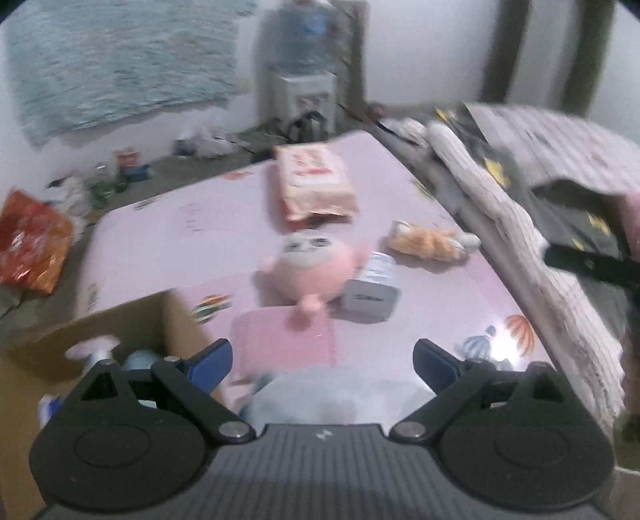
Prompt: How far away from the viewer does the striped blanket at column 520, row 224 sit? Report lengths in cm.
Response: 38 centimeters

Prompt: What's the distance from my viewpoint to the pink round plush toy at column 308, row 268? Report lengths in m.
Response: 0.32 meters

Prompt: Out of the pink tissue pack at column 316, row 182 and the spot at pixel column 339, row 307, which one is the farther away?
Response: The pink tissue pack at column 316, row 182

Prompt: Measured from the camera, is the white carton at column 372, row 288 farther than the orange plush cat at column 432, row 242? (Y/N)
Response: N

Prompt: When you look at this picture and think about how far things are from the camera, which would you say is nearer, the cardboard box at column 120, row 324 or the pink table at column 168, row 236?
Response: The cardboard box

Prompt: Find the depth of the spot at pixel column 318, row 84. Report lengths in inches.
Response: 49 inches

